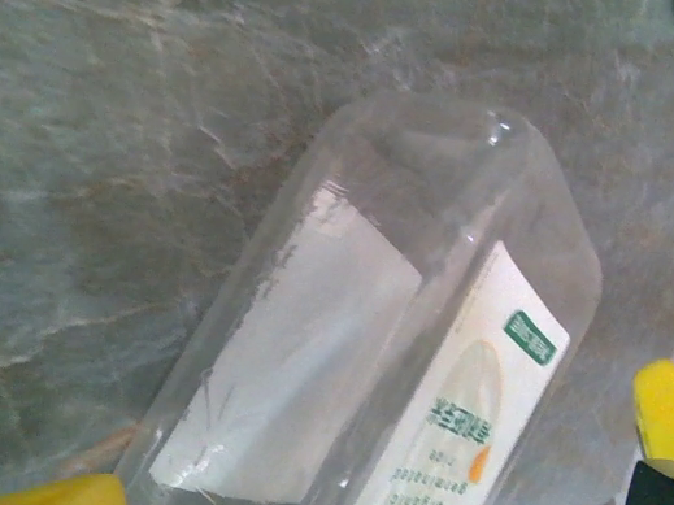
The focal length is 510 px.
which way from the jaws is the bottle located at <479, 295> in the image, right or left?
right

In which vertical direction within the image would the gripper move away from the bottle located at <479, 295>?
down

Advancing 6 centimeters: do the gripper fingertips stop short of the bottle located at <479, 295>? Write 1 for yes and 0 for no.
0

